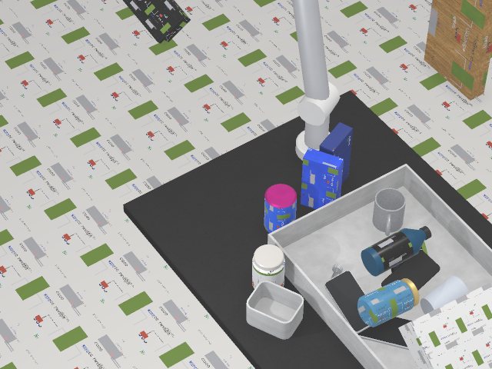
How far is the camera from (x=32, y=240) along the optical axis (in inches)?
159.66

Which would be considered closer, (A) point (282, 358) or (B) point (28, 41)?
(A) point (282, 358)

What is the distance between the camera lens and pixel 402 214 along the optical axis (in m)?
3.243

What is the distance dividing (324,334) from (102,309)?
994 millimetres

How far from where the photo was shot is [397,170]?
10.852ft

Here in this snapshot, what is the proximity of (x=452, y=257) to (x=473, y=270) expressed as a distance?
0.058 meters

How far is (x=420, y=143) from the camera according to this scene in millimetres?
4323

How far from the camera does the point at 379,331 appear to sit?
307.3 centimetres

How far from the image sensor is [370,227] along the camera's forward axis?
328.1 centimetres

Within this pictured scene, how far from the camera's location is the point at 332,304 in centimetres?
313.2

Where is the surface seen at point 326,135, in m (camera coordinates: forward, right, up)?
(3.384, 0.196, 0.119)

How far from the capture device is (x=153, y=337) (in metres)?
3.830

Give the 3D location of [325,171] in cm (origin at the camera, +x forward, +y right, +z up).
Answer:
(320.9, 18.4, 3.1)

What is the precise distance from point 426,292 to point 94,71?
5.745 ft

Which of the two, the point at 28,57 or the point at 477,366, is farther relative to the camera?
the point at 28,57

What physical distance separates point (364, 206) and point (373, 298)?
14.75 inches

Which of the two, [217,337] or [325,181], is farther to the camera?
[217,337]

